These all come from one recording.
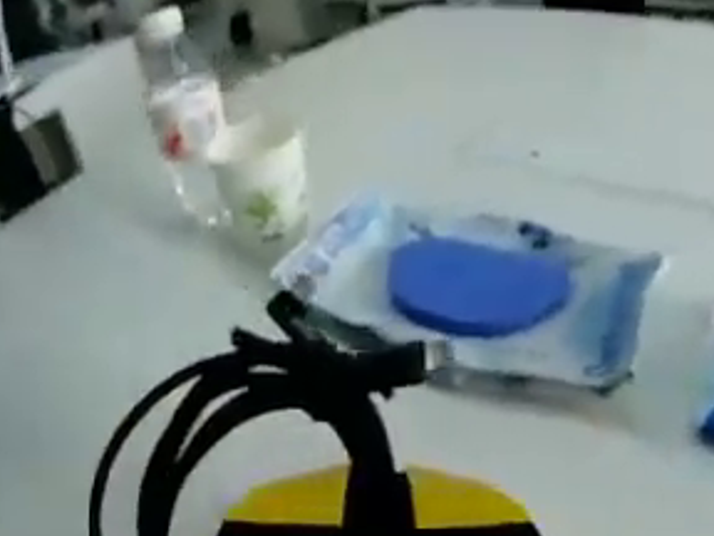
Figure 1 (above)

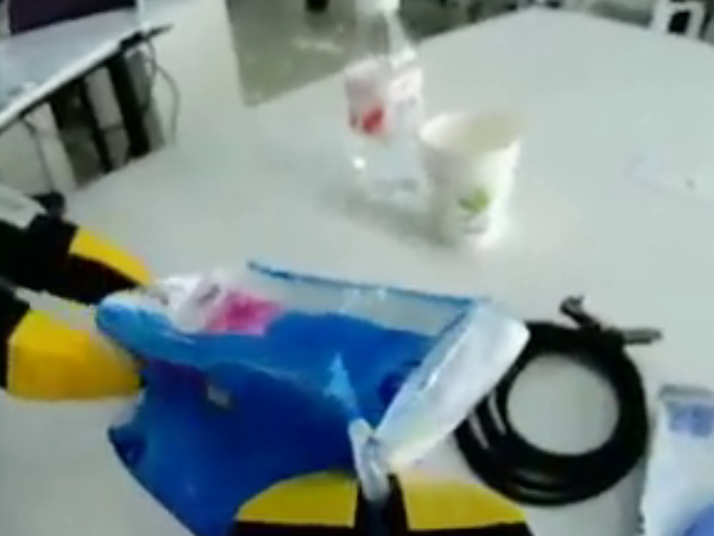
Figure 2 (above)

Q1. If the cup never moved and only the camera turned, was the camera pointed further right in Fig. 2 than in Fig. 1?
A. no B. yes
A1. A

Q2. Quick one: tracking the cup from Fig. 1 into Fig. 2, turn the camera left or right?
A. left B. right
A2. B

